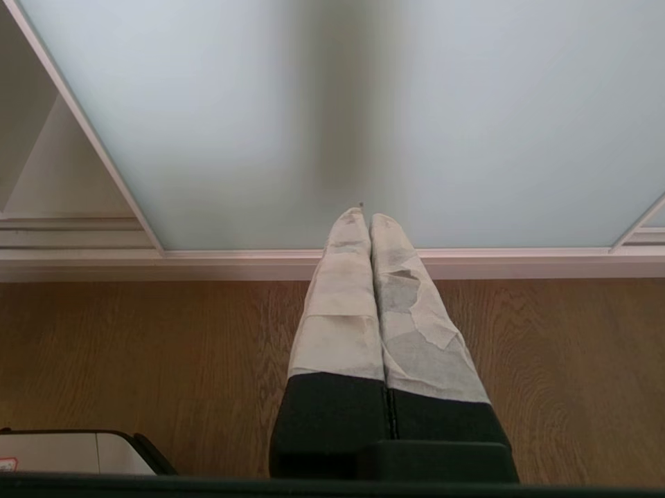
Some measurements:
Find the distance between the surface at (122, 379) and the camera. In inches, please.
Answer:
about 30.7 in
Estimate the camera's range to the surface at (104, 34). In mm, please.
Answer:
about 457 mm
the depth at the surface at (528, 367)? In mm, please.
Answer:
about 814 mm
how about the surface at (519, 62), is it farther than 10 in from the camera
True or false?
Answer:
true
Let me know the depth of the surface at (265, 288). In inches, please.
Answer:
about 34.7 in
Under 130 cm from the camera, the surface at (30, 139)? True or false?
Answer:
true
